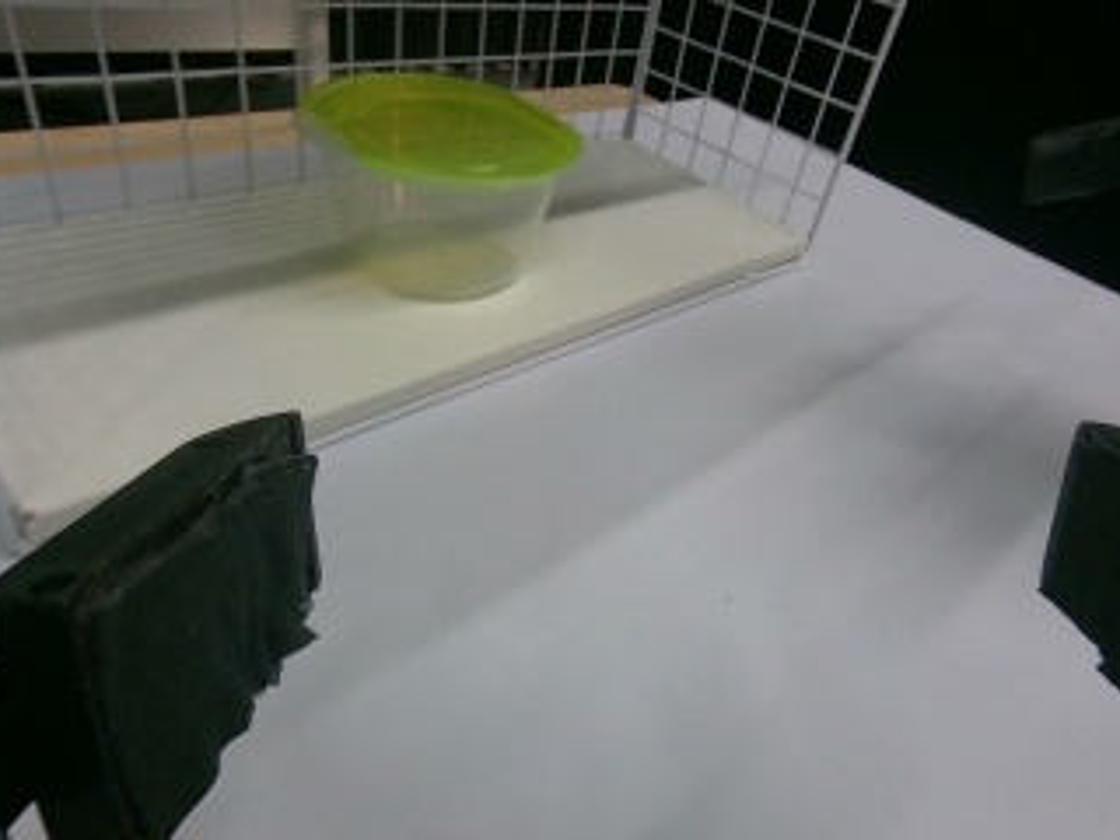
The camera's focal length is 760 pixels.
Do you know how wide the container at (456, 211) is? approx. 9.4 cm
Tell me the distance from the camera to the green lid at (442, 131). approx. 31.7 cm
